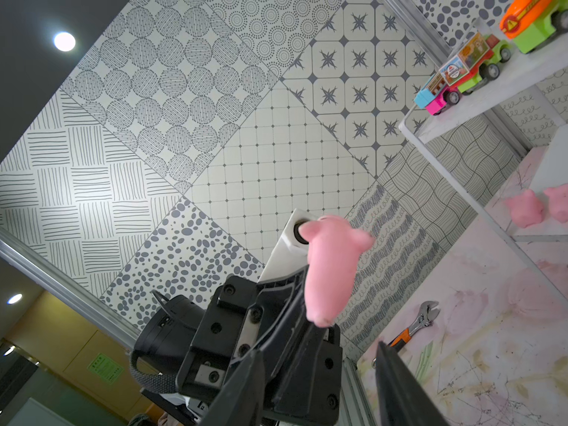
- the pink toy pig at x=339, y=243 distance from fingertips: 0.04 m
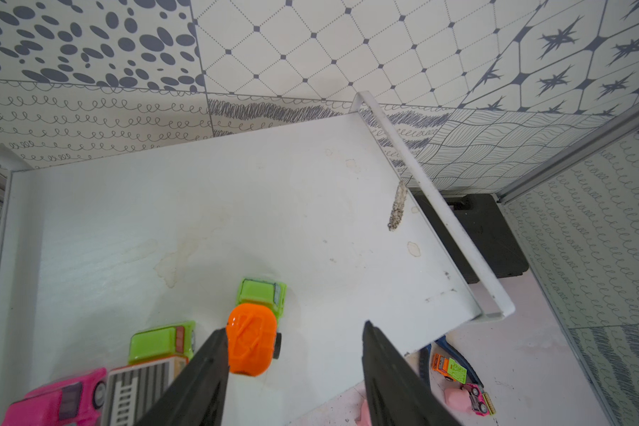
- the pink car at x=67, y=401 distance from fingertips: 0.10 m
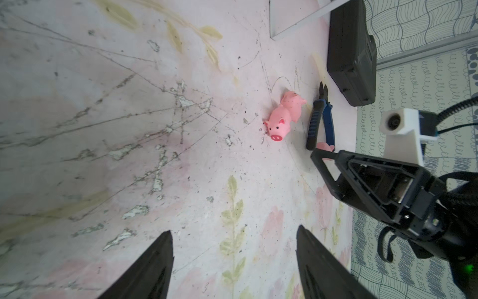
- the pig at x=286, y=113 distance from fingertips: 0.18 m
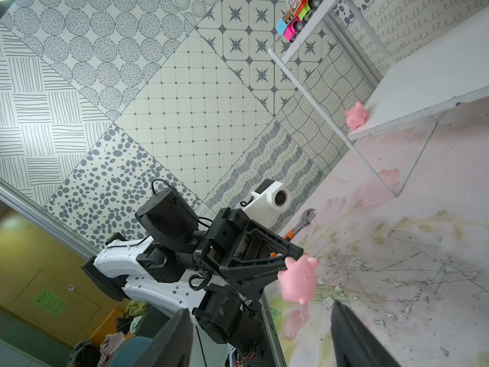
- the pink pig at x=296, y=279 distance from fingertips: 0.11 m
